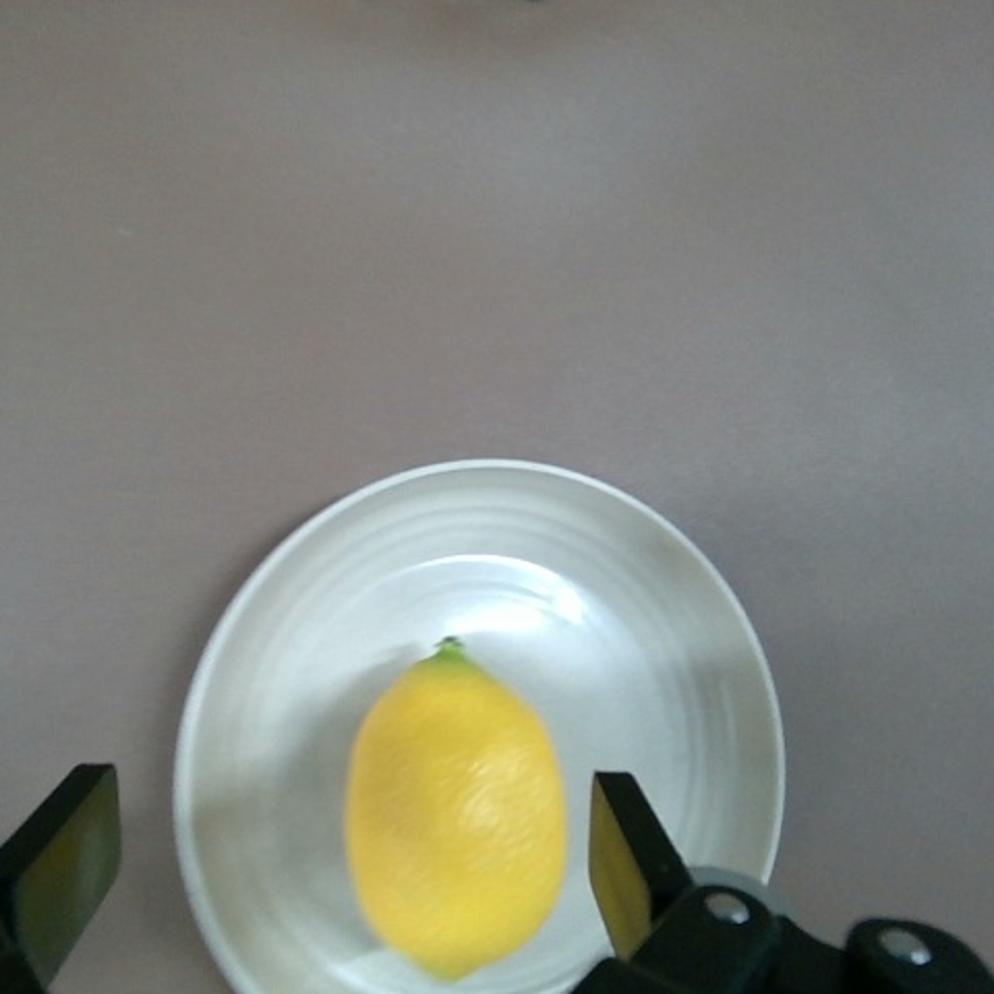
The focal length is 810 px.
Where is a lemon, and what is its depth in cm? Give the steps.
Pixel: (456, 792)
Opposite edges: (361, 729), (547, 915)
Size in pixels = √((547 − 361)² + (915 − 729)²) = 263 px
Actual size ≈ 6.9 cm
Depth = focal length × actual size / size in pixels = 810 × 6.9 / 263 = 21.3 cm
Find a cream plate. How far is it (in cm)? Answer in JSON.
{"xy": [572, 591], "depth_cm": 27.8}
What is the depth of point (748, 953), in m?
0.096
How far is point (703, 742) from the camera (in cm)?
27.6
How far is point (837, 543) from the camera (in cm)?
31.3
